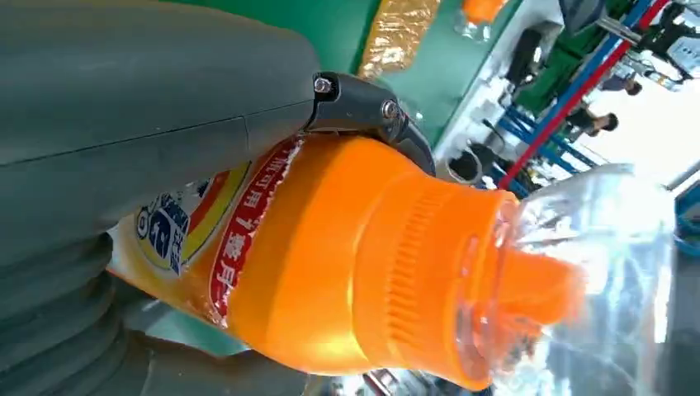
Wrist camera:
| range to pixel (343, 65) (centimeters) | 41.7 |
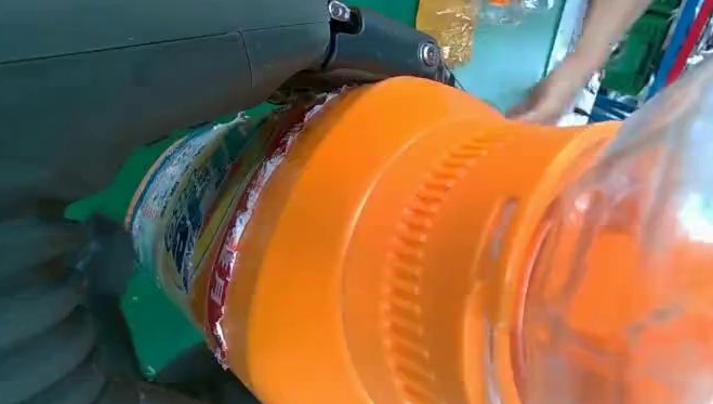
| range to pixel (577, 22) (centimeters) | 82.7 |
